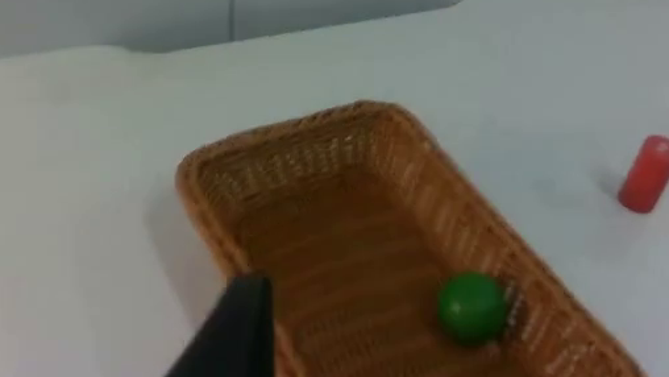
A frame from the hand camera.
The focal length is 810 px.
Question: Can you see whether the cylinder or the ball is farther from the camera?
Answer: The cylinder

Question: How far is the basket near (302, 128) to the cylinder near (648, 172) (cm)?
Answer: 27.5cm

Question: Let me know the length of the cylinder. Use cm.
Answer: 6.8cm

Question: What width must the gripper clear to close on the ball (cm)?
Answer: 4.5cm

Question: Depth of the basket from the viewer (cm)?
Answer: 61.8cm

